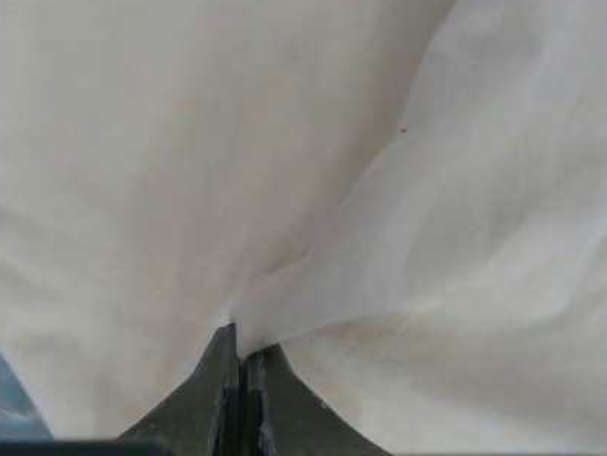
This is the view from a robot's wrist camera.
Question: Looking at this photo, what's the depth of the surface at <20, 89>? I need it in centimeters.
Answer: About 19.1 centimeters

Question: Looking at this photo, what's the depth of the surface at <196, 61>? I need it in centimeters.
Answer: About 18.5 centimeters

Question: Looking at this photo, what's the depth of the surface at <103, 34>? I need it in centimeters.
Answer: About 18.6 centimeters

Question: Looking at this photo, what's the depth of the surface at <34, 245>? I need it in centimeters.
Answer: About 19.9 centimeters

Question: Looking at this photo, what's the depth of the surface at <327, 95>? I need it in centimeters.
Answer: About 18.5 centimeters

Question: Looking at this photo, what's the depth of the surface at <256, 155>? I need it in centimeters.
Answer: About 18.9 centimeters

